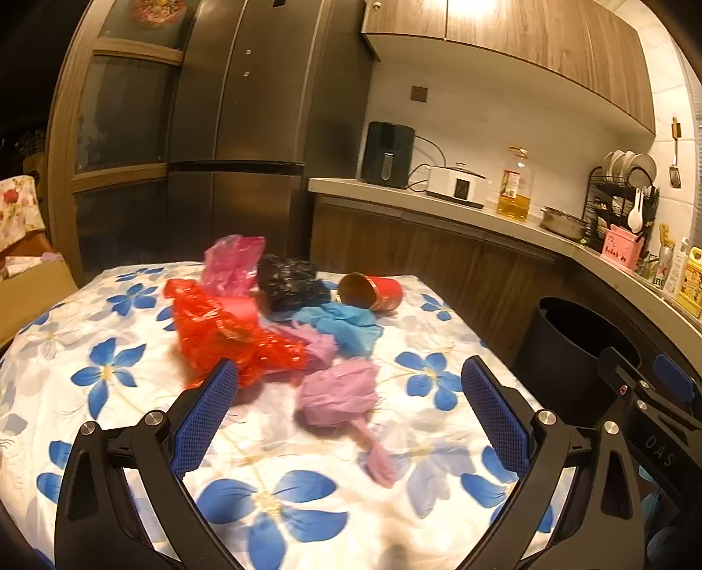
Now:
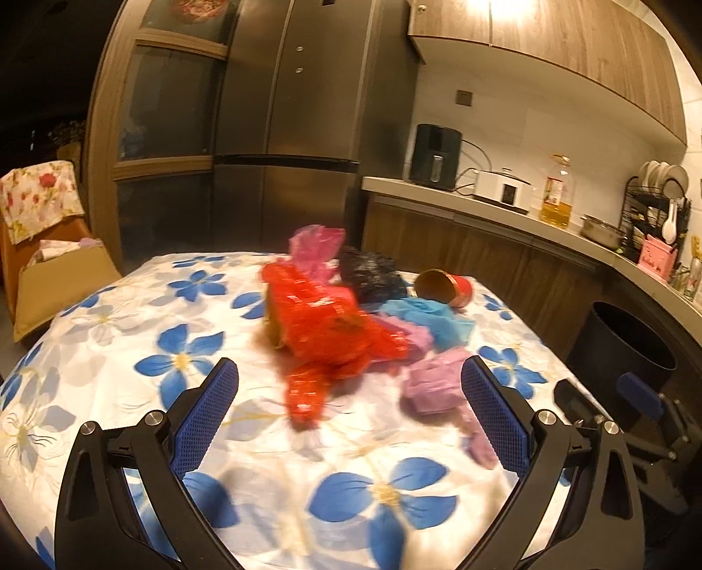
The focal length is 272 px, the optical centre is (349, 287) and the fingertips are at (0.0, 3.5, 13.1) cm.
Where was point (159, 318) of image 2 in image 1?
[94, 333]
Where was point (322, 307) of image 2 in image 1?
[206, 321]
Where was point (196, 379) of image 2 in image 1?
[117, 387]
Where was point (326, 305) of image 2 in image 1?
[210, 320]
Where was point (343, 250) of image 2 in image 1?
[263, 258]
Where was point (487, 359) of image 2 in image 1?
[406, 367]
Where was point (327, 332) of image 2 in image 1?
[211, 345]
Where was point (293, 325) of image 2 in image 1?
[184, 339]
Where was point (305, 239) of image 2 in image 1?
[221, 250]
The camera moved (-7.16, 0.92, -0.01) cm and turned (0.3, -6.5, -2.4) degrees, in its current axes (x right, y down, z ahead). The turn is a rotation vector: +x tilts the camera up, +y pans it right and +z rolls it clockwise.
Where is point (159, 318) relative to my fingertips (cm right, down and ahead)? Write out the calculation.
Match in image 1: (94, 333)
Lens distortion: too large to triangulate
Depth by eye ≈ 25.0 cm
Right of the camera ≈ -21.4 cm
Down from the camera ≈ 3.6 cm
From the fingertips = (right, down, depth) - fingertips = (-21.4, 3.6, 25.0) - (0.0, 3.5, 13.1) = (-21.4, 0.1, 11.9) cm
Would closing now pinch that exact spot? no
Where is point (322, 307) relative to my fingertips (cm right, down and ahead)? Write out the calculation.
Match in image 1: (206, 321)
Lens distortion: too large to triangulate
Depth by eye ≈ 20.3 cm
Right of the camera = (x - centre x) × depth / focal length = (322 - 349) × 20.3 / 272 = -2.0 cm
Down from the camera = (y - centre y) × depth / focal length = (307 - 287) × 20.3 / 272 = 1.5 cm
From the fingertips = (right, down, depth) - fingertips = (-2.0, 1.5, 20.3) - (0.0, 3.5, 13.1) = (-2.0, -2.0, 7.2) cm
Would closing now pinch that exact spot? no
